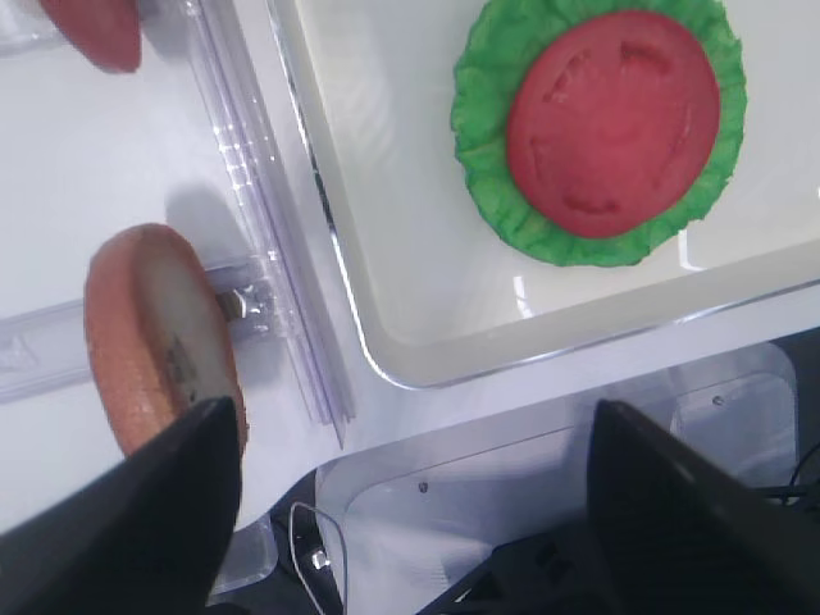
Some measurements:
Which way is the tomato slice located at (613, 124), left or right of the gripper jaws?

Pretty sure it's right.

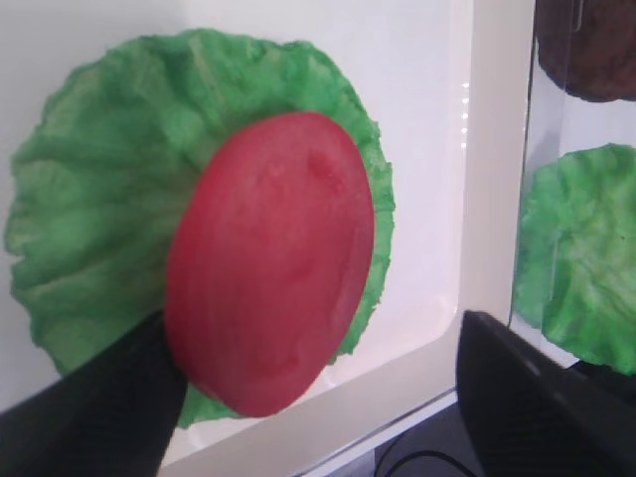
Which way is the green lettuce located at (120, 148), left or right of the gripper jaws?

Pretty sure it's left.

